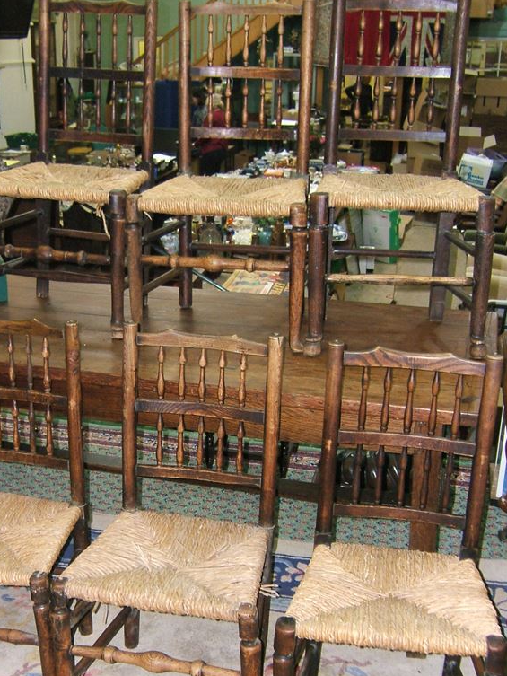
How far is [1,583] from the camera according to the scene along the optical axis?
187 centimetres

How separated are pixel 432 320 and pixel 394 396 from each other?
618mm

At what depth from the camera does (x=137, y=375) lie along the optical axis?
205cm

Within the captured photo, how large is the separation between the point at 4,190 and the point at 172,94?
7502mm

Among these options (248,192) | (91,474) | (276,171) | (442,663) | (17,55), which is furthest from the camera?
(17,55)

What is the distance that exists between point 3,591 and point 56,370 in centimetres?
67

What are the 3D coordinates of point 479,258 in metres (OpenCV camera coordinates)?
(0.62, -0.22, 2.44)

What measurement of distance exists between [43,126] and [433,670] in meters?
2.06

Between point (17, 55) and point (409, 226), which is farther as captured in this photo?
point (17, 55)

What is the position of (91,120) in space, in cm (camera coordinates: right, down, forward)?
(-137, -184, 744)

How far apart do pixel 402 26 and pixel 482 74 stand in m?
9.86

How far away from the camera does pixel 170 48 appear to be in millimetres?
12002

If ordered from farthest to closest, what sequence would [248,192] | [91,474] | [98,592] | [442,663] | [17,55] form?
[17,55], [91,474], [248,192], [442,663], [98,592]

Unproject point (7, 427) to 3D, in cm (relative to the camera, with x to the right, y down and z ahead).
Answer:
(-105, 38, 364)

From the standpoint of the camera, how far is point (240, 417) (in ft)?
6.53

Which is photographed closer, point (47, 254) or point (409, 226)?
point (47, 254)

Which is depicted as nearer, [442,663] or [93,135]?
[442,663]

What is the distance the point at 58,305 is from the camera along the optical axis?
9.91 ft

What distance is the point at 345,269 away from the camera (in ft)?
15.7

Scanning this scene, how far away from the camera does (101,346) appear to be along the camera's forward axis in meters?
2.65

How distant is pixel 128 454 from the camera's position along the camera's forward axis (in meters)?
2.10

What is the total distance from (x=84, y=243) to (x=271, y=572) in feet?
11.4

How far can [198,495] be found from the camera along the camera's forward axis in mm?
3118
